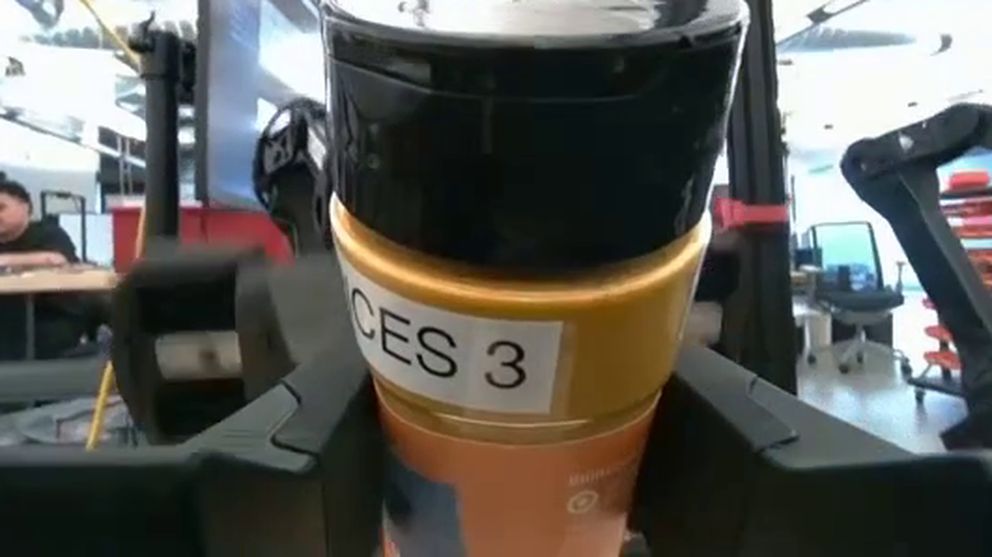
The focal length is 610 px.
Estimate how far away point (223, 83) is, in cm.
80.2
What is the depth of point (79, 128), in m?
4.581
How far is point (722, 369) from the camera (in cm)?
7.7
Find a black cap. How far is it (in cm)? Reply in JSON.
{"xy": [533, 79], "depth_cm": 4.7}
